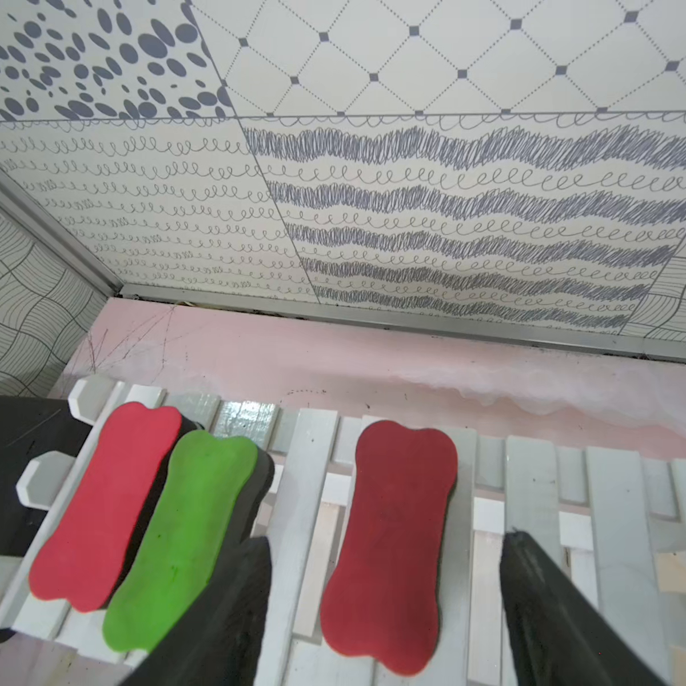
[request] How wide is the red eraser near (378, 610), so I know how far to open the claw, in centimetres? Number only.
[reply] 3.3
[request] The green eraser near (222, 473) and the red eraser near (378, 610): which is further from the camera?
[reply] green eraser
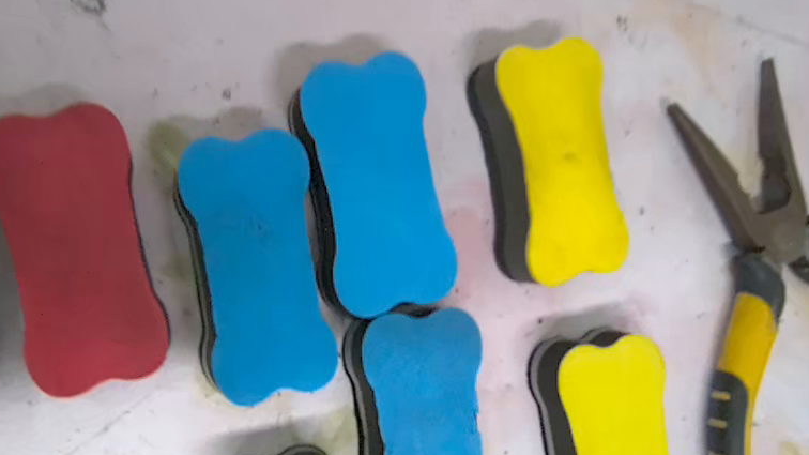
[request] How wide is the blue eraser near (268, 343), so I know how far to open the claw, in centimetres? Number only.
[reply] 3.2
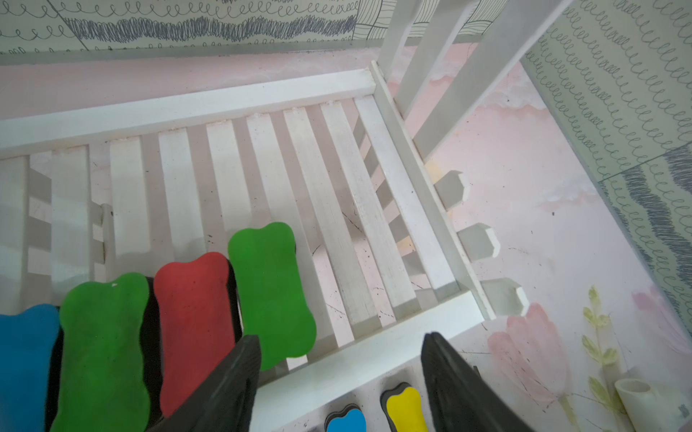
[request] How wide is the adjacent green eraser near (277, 317), so I know how far to open the claw, in centimetres? Number only.
[reply] 3.3
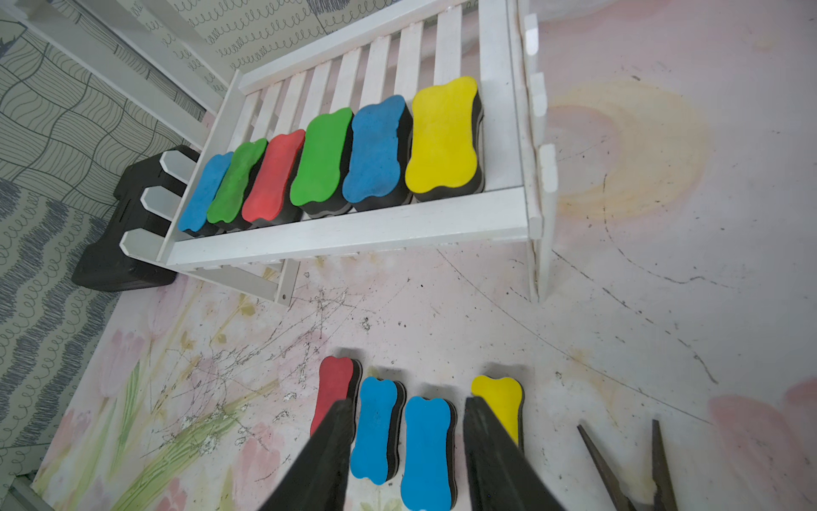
[request] How wide is the yellow-topped shelf eraser near (444, 173), so I know how far to open the claw, in centimetres? Number only.
[reply] 3.5
